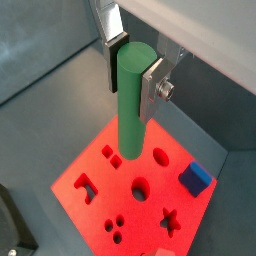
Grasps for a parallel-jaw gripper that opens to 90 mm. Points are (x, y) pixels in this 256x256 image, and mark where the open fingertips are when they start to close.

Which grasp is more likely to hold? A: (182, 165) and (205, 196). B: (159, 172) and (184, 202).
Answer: A

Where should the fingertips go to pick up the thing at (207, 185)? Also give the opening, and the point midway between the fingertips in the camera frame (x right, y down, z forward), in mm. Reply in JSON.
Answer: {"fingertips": [[178, 167], [207, 195]], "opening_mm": 61, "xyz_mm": [125, 74, 288]}

